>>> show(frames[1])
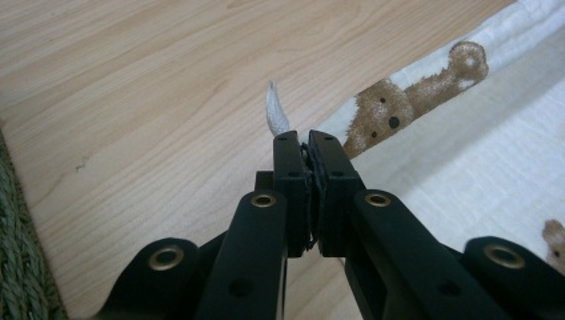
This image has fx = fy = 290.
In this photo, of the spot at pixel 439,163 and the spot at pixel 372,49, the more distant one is the spot at pixel 372,49.
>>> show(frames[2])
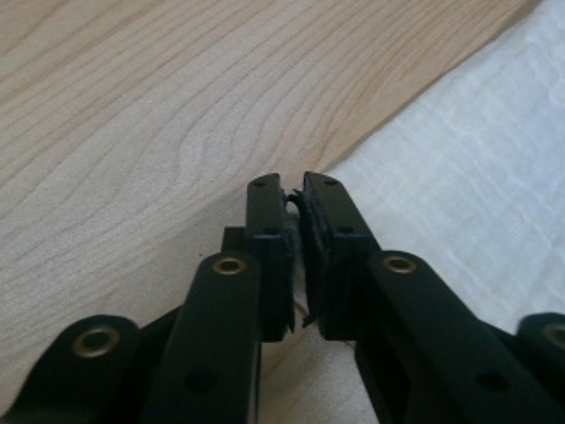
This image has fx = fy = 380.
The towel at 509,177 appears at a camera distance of 12.8 cm.
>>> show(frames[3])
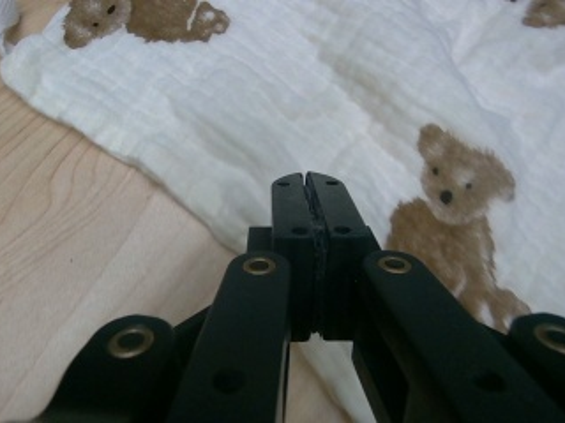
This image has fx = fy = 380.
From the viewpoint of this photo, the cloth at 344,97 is 16.4 cm away.
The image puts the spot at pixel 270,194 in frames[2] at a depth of 9.2 cm.
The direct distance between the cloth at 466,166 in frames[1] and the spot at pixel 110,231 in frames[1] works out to 20.3 cm.
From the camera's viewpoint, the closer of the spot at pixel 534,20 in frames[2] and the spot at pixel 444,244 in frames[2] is the spot at pixel 444,244 in frames[2].
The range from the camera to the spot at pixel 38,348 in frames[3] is 12.2 cm.
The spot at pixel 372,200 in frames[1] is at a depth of 7.7 cm.
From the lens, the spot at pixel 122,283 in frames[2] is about 10.2 cm away.
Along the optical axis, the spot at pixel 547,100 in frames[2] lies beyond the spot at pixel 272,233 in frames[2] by 5.9 cm.
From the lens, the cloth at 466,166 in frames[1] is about 16.5 cm away.
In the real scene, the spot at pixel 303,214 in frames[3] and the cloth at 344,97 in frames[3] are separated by 8.9 cm, point to point.
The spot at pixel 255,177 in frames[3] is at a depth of 14.8 cm.
